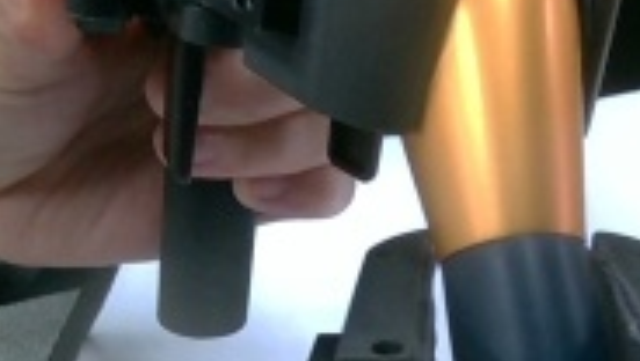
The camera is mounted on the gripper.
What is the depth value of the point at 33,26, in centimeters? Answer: Approx. 15.2 cm.
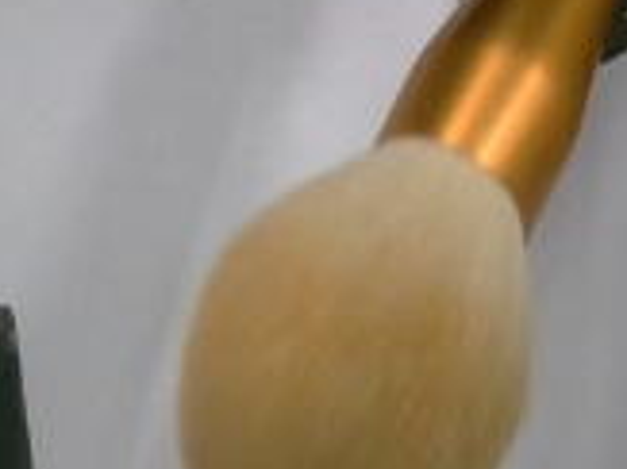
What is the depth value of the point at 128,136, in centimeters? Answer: Approx. 20.6 cm.
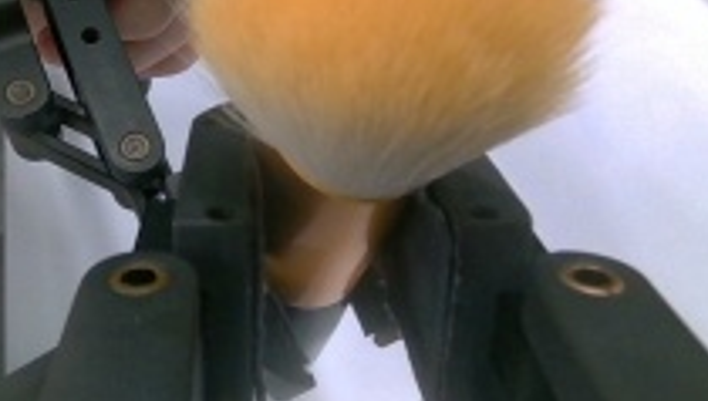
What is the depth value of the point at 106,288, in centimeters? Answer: Approx. 6.8 cm.
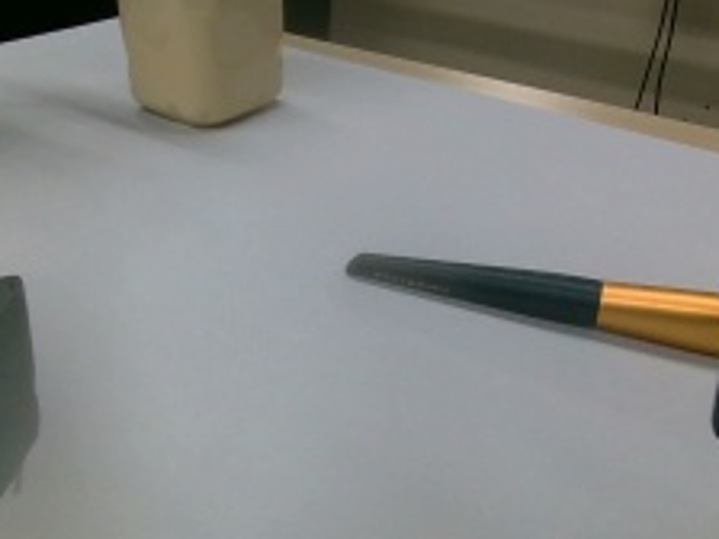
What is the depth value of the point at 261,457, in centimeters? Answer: Approx. 20.6 cm.
